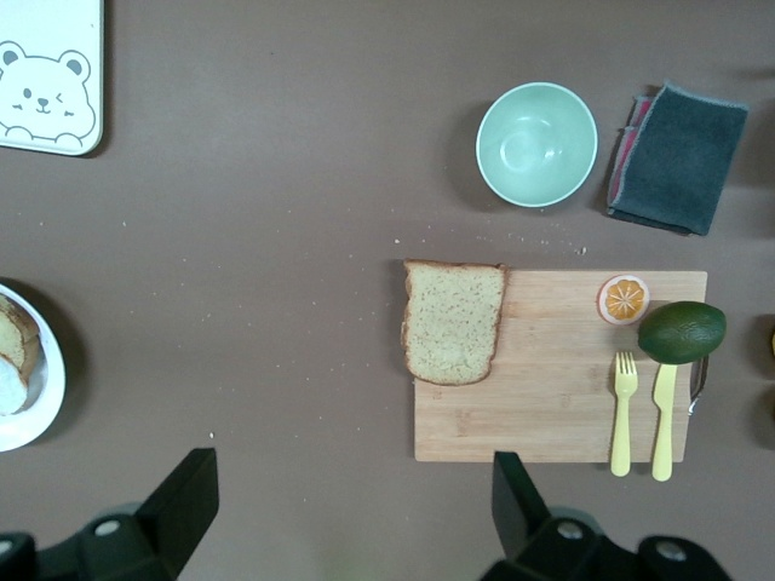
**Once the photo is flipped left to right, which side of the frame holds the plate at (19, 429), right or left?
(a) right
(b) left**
a

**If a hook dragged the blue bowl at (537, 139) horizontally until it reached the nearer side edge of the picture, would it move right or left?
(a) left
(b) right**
b

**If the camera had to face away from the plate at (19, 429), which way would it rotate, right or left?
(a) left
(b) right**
b

